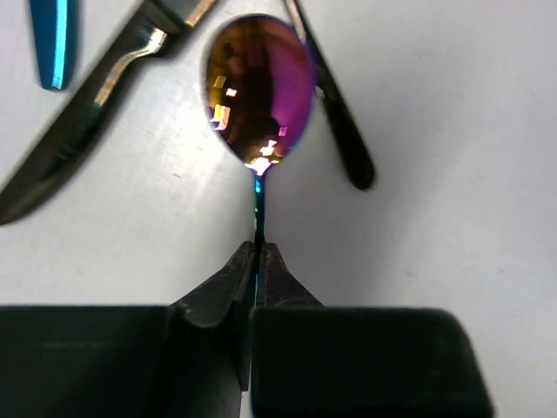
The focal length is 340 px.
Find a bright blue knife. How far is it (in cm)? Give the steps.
Location: (50, 39)
Opposite edges: (35, 45), (77, 45)
Size in pixels = 77 − 35 = 42 px
Actual size ≈ 1.4 cm
Distance from the camera = focal length × actual size / size in pixels = 340 × 1.4 / 42 = 11.3 cm
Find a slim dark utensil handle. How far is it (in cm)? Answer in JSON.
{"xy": [339, 122], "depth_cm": 13.3}
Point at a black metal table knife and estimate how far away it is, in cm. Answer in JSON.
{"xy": [78, 148], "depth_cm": 13.6}
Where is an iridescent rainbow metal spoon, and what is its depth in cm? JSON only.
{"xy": [260, 87], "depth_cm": 11.6}
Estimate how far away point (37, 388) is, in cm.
3.0
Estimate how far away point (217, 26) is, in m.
0.125
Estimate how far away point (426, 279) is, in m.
0.153
